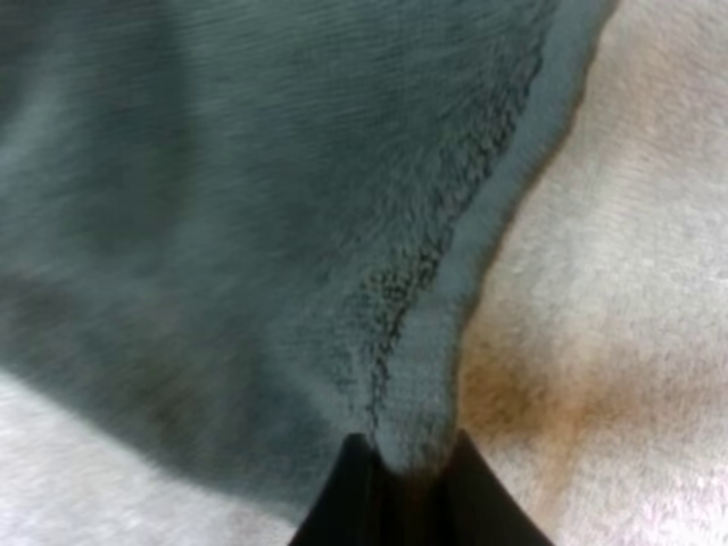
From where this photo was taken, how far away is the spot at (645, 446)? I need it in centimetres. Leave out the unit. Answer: 19.5
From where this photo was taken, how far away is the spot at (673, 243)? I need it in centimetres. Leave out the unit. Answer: 18.2
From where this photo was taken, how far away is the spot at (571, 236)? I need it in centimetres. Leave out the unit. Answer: 13.5
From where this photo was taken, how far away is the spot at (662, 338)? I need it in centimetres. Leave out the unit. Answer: 18.8
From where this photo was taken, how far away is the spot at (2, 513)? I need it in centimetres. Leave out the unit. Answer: 22.0
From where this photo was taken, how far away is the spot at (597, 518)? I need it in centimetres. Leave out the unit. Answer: 20.0
